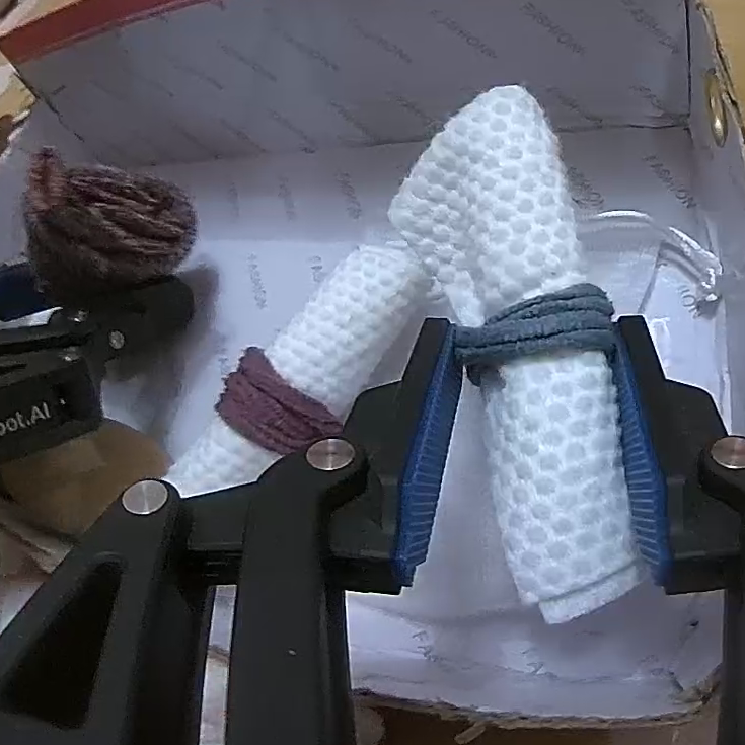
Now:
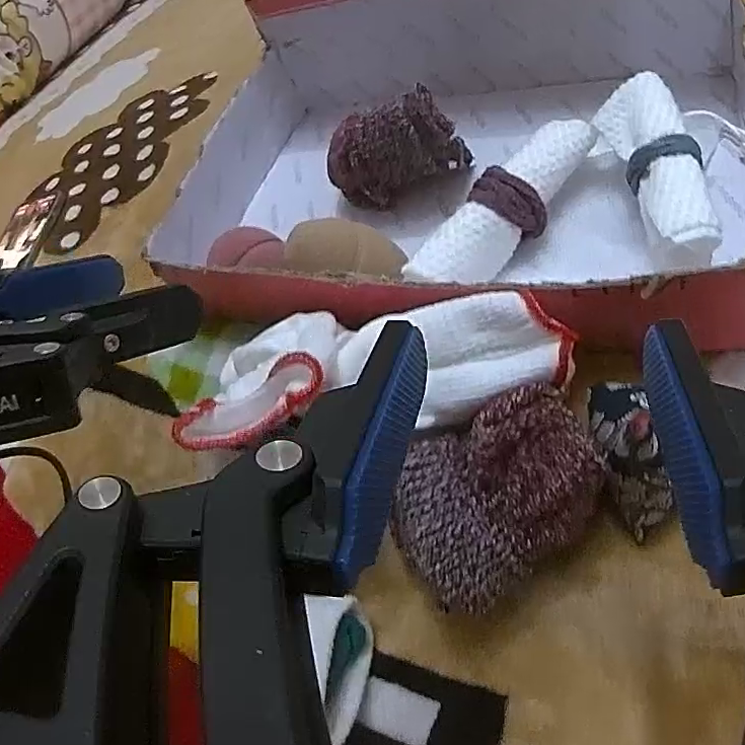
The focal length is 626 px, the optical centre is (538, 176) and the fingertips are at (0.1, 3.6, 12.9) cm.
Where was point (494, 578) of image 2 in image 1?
out of view
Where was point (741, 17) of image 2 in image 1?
[705, 47]
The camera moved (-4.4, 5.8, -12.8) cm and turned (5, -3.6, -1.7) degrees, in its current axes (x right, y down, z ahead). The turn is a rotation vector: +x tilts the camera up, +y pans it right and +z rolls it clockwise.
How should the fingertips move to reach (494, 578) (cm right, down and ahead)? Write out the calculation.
Same point in image 1: out of view, so can't triangulate
Depth by eye ≈ 15.4 cm
Right of the camera ≈ -1.3 cm
Down from the camera ≈ 11.6 cm
From the fingertips = (right, down, depth) - fingertips = (-1.3, 11.6, 15.4) - (0.1, 3.6, 12.9) = (-1.4, 8.0, 2.5) cm
If I closed now, would that point be between the fingertips? no
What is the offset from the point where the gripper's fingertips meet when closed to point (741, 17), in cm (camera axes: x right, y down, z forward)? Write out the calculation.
Same point in image 1: (705, 47)
Lens distortion: too large to triangulate
Depth by eye ≈ 27.4 cm
Right of the camera ≈ 9.4 cm
Down from the camera ≈ -7.4 cm
From the fingertips = (right, down, depth) - fingertips = (9.4, -7.4, 27.4) - (0.1, 3.6, 12.9) = (9.3, -11.0, 14.5) cm
If I closed now, would that point be between the fingertips? no
